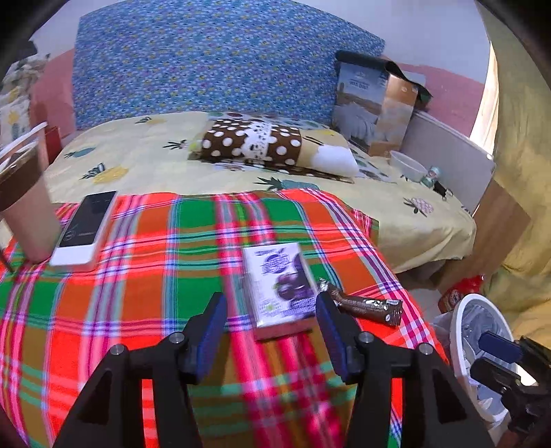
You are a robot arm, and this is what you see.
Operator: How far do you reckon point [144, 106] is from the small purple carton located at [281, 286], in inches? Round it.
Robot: 49
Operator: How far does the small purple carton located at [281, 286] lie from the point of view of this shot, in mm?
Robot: 150
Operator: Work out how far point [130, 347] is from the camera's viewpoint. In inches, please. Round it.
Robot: 5
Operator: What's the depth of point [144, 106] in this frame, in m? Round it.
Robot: 0.82
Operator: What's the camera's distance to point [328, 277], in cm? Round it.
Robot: 21
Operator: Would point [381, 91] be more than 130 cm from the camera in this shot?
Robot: No
